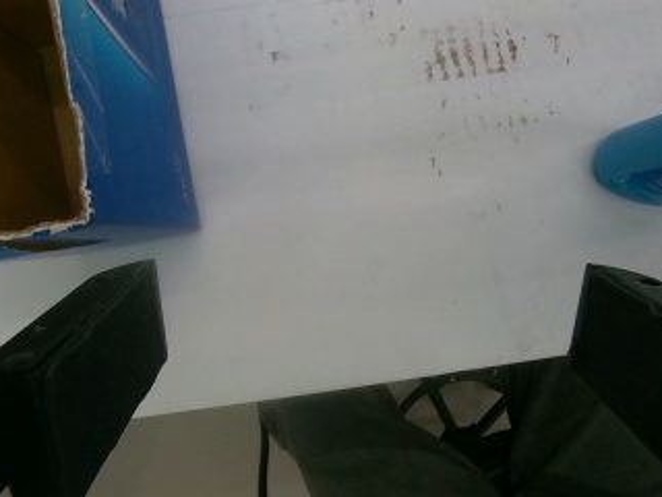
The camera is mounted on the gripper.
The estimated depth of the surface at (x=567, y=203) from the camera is 348 millimeters.
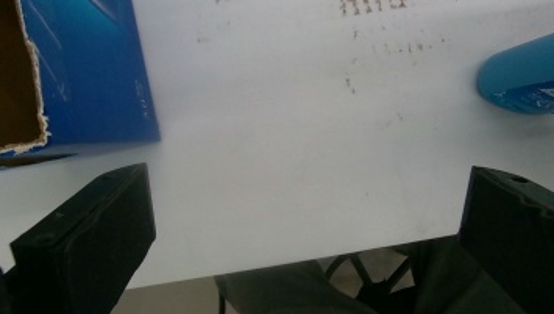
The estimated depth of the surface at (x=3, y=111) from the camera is 251 millimeters.
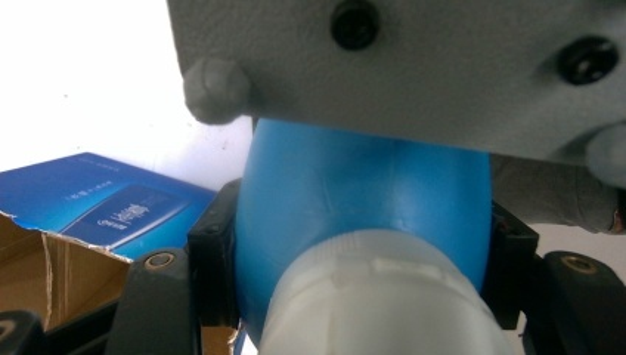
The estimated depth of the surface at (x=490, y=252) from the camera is 81 millimeters.
